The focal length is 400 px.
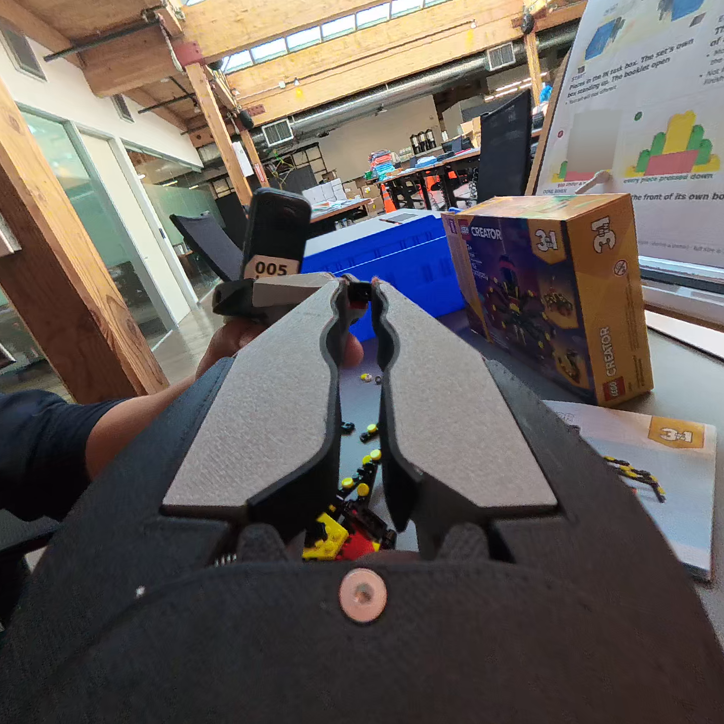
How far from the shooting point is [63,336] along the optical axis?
1.04 metres

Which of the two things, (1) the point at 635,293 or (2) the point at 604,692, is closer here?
(2) the point at 604,692

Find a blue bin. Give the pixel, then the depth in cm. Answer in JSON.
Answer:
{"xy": [390, 262], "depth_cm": 47.7}

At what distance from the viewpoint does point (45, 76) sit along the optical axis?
344.3 cm

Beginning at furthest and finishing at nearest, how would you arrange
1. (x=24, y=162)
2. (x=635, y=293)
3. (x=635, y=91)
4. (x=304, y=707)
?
(x=24, y=162), (x=635, y=91), (x=635, y=293), (x=304, y=707)

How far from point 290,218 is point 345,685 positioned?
0.941ft

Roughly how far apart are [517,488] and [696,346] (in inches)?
13.14

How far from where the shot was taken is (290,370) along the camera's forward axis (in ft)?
0.30

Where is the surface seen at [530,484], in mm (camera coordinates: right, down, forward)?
(29, 20, 70)

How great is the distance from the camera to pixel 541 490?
0.228 feet

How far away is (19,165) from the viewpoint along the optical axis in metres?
0.90

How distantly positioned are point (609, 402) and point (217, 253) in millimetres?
1203

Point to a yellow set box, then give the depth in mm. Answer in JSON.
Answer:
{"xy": [555, 298], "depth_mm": 272}

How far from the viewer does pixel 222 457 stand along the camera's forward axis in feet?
0.24

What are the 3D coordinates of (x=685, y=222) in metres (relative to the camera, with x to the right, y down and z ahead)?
(0.213, -0.093, 0.255)

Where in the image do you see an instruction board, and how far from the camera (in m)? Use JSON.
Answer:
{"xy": [709, 102], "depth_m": 0.240}

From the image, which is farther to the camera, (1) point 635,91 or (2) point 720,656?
(1) point 635,91

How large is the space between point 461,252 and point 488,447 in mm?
345

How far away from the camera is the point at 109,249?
4.21m

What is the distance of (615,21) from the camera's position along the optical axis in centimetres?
30.9
